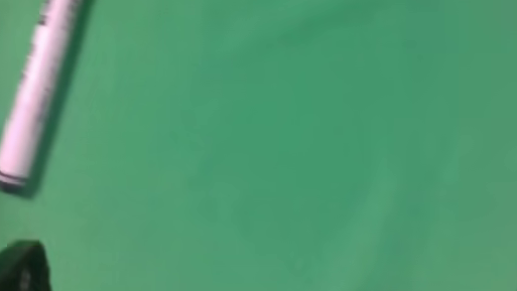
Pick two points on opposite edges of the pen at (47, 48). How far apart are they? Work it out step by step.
Actual span ≈ 2.0 cm
Endpoints: (31, 44), (67, 54)
Span in the image = √((67 - 31)² + (54 - 44)²) = 37 px
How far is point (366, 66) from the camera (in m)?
0.319
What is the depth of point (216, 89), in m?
0.314
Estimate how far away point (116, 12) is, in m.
0.318
